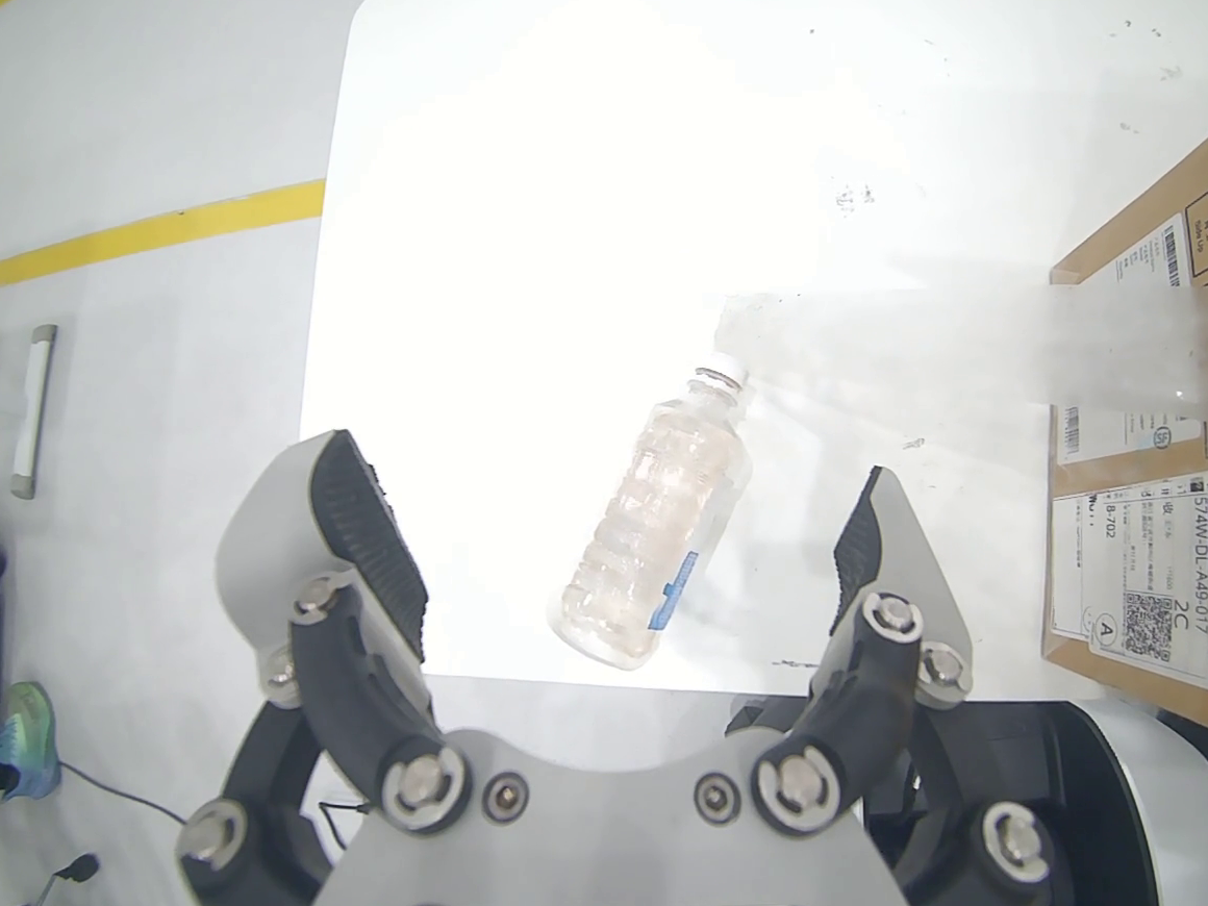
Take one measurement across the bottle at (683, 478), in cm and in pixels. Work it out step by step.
Physical size ≈ 17.8 cm
Endpoints: (595, 657), (740, 364)
Size in pixels = √((740 − 595)² + (657 − 364)²) = 327 px
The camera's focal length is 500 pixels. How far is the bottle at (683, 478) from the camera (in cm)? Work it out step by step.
Depth = focal length × physical size / size in pixels = 500 × 17.8 / 327 = 27.2 cm
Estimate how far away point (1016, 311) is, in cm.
29.6
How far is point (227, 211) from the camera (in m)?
1.197
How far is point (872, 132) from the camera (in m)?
0.329
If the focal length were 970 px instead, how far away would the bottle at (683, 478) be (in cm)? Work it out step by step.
Depth = focal length × physical size / size in pixels = 970 × 17.8 / 327 = 52.8 cm
